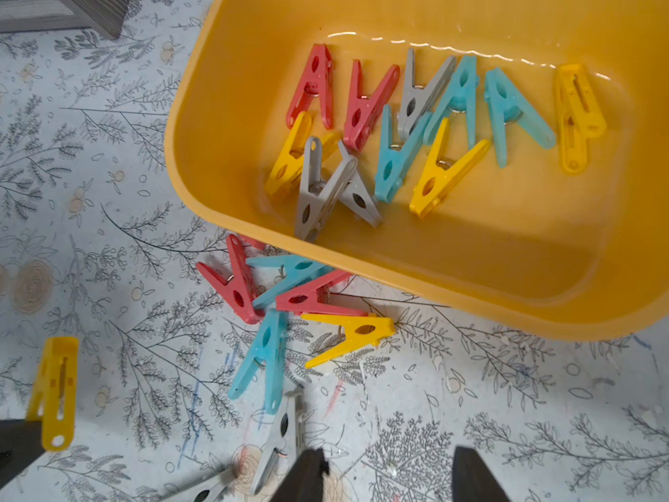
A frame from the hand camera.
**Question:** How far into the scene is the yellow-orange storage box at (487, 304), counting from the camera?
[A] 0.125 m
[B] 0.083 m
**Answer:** [A] 0.125 m

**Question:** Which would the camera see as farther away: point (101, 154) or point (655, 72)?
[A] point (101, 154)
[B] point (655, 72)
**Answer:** [A] point (101, 154)

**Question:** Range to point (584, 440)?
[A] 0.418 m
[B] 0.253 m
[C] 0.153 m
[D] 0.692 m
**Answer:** [C] 0.153 m

